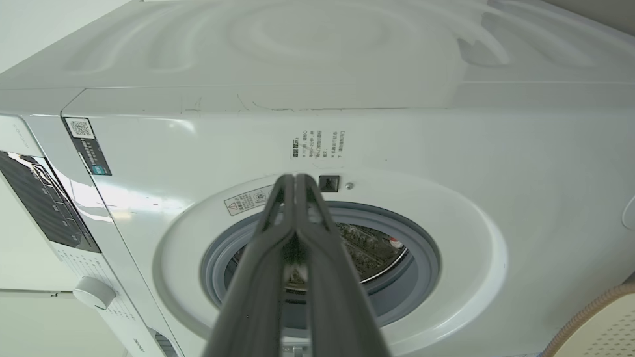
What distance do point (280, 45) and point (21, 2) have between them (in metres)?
0.761

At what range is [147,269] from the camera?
41.1cm

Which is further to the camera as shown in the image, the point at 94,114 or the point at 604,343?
the point at 604,343

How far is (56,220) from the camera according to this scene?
14.02 inches

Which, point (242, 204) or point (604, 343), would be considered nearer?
point (242, 204)

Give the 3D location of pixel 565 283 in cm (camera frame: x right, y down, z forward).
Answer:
(35.6, 15.2, 48.4)

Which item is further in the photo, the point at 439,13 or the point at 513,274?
the point at 439,13

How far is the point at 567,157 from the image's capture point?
0.326 meters

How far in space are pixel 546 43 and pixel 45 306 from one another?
1.958m

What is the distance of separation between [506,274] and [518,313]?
13.1 centimetres

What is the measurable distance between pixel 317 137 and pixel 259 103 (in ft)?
0.197

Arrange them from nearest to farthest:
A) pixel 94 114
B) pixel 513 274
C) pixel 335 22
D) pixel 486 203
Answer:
pixel 94 114, pixel 486 203, pixel 513 274, pixel 335 22

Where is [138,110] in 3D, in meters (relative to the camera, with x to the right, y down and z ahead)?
(-0.158, -0.060, 0.267)

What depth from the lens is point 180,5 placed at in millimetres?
589

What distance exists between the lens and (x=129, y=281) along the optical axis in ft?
1.416

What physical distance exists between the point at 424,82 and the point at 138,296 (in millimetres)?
476

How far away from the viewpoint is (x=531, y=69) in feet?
1.177

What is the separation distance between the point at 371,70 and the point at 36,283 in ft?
5.954

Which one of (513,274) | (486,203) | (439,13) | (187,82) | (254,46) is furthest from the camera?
(439,13)

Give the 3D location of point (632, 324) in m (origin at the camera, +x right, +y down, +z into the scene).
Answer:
(0.410, 0.191, 0.434)

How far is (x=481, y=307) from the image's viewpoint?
1.693 ft

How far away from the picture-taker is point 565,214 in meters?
0.383

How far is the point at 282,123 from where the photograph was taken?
27.9 centimetres
